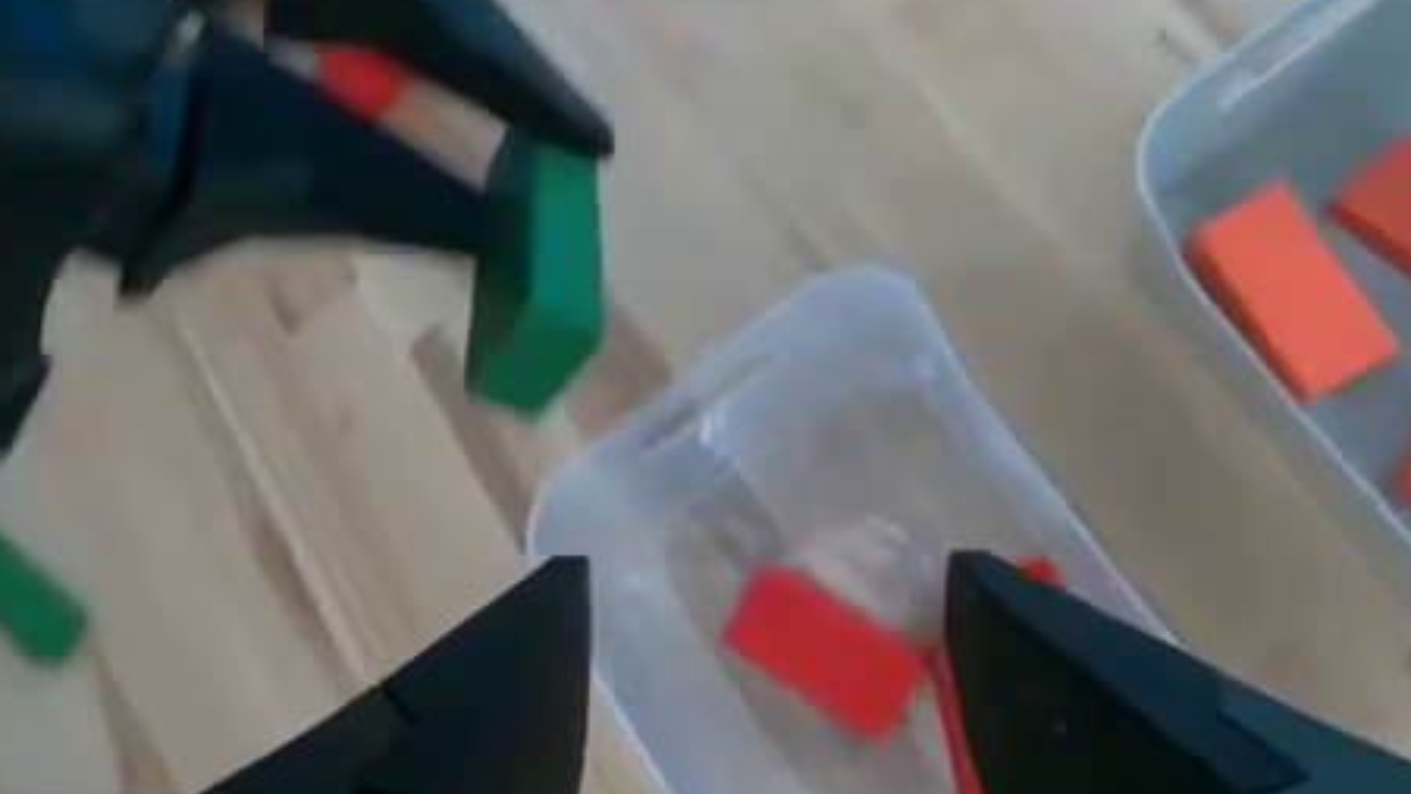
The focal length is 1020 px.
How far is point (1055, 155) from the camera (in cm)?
35.8
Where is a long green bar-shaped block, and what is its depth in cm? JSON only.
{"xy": [7, 585], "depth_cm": 45.0}
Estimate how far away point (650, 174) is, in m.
0.403
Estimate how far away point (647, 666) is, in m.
0.369
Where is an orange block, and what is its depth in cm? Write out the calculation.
Pixel: (1262, 258)
Endpoints: (1230, 210), (1346, 381)
Size in pixels = sqrt((1346 - 1230)^2 + (381 - 210)^2) = 207 px
Actual size: about 6.1 cm
Depth = focal length * actual size / size in pixels = 1020 * 6.1 / 207 = 30.1 cm
